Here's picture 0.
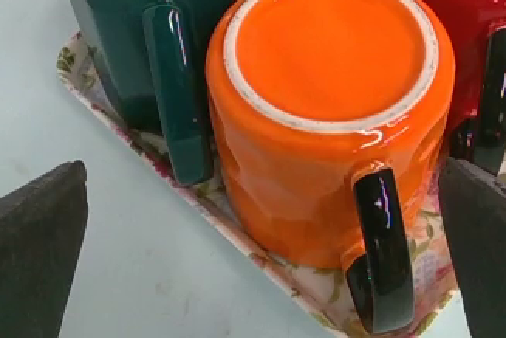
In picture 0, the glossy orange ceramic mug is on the right.
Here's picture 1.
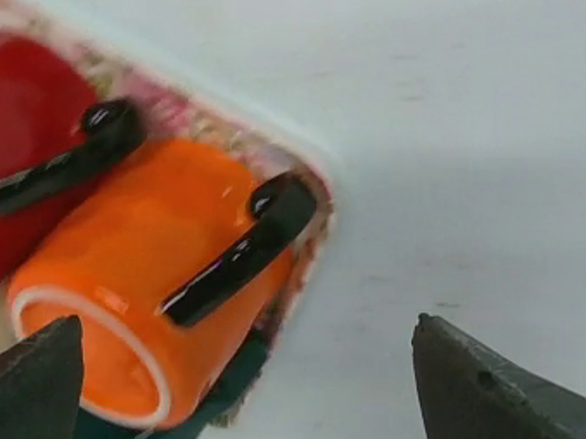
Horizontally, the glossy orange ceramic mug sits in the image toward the left.
